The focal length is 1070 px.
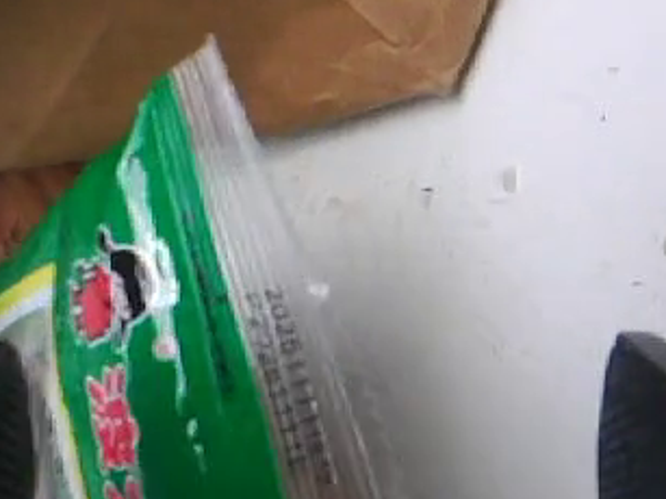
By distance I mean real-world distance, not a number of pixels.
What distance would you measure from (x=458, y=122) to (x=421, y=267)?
0.032 meters

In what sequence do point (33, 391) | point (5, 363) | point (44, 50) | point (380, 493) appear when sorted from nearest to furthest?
point (5, 363) < point (380, 493) < point (33, 391) < point (44, 50)

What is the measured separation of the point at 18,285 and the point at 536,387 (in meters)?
0.097

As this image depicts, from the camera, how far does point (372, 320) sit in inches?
9.41

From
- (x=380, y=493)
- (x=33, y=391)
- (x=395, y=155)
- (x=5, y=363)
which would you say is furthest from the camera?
(x=395, y=155)

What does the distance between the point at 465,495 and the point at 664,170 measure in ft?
0.253

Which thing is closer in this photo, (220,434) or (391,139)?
(220,434)

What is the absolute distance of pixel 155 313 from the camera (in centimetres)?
14.7

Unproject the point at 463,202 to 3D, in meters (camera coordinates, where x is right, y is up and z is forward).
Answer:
(0.027, 0.010, 0.219)

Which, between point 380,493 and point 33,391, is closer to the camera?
point 380,493

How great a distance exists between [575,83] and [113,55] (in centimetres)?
9.0

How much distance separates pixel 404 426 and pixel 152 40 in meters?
0.097

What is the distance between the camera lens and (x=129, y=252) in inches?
5.90

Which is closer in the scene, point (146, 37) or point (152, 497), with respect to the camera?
point (152, 497)

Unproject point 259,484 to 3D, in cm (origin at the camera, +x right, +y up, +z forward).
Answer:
(-1.0, -3.0, 14.0)

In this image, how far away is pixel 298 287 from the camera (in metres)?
0.136

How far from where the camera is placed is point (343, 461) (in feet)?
0.445

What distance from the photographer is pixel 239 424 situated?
14.1cm

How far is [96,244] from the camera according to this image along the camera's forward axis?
0.509ft

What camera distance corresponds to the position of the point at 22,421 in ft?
0.390

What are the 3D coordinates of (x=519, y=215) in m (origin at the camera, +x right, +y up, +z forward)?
(0.036, 0.007, 0.209)

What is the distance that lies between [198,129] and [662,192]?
0.087m

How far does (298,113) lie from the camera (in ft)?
0.771
